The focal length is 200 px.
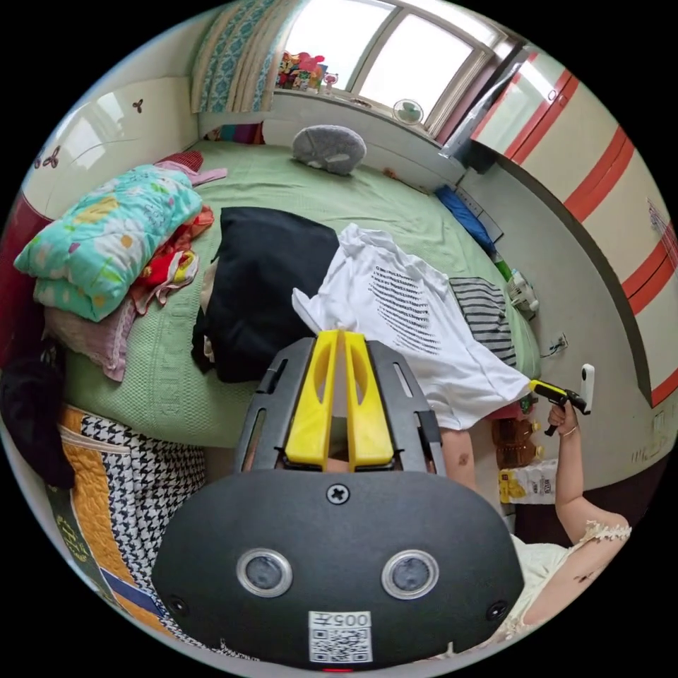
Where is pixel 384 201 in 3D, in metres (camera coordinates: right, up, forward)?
(0.248, 0.818, 0.965)

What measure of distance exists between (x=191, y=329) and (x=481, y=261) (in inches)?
59.83

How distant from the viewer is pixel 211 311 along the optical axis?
0.262 m

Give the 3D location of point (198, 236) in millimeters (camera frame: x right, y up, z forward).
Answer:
(-439, 327, 462)

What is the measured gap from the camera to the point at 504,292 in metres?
0.978

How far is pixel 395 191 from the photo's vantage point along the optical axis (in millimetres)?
1132

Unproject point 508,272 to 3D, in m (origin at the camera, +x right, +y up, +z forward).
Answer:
(1.317, 0.557, 1.172)

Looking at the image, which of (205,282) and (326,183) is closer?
(205,282)

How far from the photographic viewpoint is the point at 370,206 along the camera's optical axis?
2.843 ft

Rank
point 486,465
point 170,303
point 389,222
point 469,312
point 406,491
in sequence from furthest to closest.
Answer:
point 486,465, point 389,222, point 469,312, point 170,303, point 406,491

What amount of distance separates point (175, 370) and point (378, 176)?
67.50 inches

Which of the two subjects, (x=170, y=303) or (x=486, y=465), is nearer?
(x=170, y=303)

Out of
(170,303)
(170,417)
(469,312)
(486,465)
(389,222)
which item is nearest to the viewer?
(170,417)

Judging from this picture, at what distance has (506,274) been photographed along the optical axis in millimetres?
1184

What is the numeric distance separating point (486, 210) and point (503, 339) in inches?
57.55

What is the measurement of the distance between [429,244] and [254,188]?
0.847 m

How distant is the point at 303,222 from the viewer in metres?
0.441

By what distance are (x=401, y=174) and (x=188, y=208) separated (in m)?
1.735

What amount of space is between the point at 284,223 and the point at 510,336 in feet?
3.147

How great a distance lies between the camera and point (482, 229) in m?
1.195

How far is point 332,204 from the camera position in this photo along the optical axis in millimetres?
743

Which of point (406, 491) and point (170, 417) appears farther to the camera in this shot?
point (170, 417)

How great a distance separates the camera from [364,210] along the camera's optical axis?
81.6 centimetres
